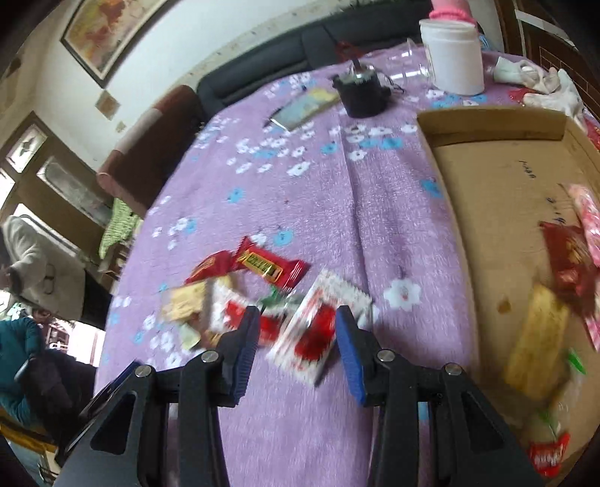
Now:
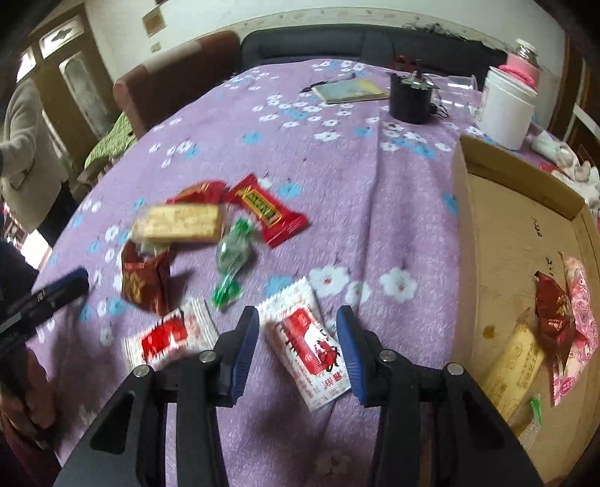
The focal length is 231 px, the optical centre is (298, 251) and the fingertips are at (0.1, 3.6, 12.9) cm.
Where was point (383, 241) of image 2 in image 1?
[377, 257]
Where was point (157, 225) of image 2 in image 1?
[183, 306]
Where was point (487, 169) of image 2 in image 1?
[456, 134]
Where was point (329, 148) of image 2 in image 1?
[305, 180]
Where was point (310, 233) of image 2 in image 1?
[312, 273]
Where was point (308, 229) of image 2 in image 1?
[309, 270]
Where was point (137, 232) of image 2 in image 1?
[167, 316]
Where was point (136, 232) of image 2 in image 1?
[166, 316]
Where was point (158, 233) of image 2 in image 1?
[186, 313]
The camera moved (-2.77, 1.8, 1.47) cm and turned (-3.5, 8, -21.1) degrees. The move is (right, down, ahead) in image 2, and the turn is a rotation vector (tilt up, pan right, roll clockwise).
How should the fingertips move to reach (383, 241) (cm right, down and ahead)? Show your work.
Match in image 1: (377, 257)
Lens distortion: small
Corrected for the turn = (377, 257) rotated by (3.5, -8, 21.1) degrees = (338, 264)
Disparity in x = 338 - 383 = -45 px
Pixels from centre = 338 - 298 = 40 px
Depth = (focal length · move right - pixels from centre · move ahead) / disparity = (231 · (-2.77) - 40 · 1.47) / (-45) = (-639.87 - 58.8) / (-45) = -698.67 / (-45) = 15.5 cm
Right of the camera ≈ 6.1 cm
Down from the camera ≈ -0.7 cm
Offset = (right, down, depth) - fingertips = (6.1, -0.7, 15.5) - (0.1, 3.6, 12.9) = (6.0, -4.3, 2.6) cm
Between the fingers? no
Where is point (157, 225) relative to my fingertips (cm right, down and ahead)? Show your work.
Match in image 1: (183, 306)
Lens distortion: too large to triangulate
Depth ≈ 16.1 cm
Right of the camera ≈ -11.4 cm
Down from the camera ≈ -2.1 cm
Offset = (right, down, depth) - fingertips = (-11.4, -2.1, 16.1) - (0.1, 3.6, 12.9) = (-11.5, -5.7, 3.2) cm
Between the fingers? no
